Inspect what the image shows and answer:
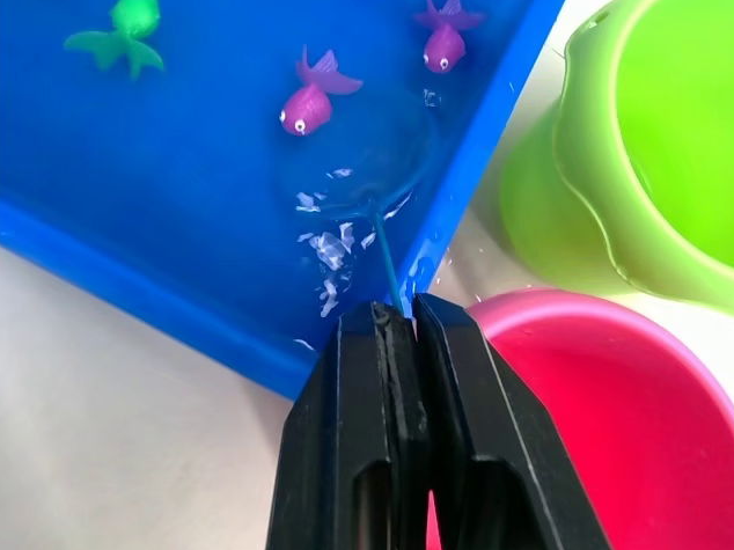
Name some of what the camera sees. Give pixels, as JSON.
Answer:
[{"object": "pink bucket", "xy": [599, 390]}]

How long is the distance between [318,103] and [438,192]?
0.069 metres

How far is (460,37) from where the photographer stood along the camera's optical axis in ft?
0.625

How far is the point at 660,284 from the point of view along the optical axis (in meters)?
0.121

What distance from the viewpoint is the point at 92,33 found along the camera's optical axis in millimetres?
172

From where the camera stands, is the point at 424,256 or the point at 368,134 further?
the point at 368,134

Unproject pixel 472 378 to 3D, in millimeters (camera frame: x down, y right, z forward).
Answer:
(15, 15, 64)

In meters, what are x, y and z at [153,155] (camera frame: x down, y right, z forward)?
(-0.047, -0.084, 0.176)

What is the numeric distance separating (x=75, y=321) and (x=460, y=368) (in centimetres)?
16.8

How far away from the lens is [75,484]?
0.551 ft

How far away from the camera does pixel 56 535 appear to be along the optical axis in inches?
6.46

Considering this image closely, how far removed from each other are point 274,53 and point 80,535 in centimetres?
20.1

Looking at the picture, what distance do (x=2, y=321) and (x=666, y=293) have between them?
22.7 centimetres

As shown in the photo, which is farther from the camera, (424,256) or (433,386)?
(424,256)

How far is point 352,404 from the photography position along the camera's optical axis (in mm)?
61

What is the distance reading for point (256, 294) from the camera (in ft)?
0.569

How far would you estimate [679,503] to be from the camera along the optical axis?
142 millimetres

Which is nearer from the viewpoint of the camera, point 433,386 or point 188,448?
point 433,386
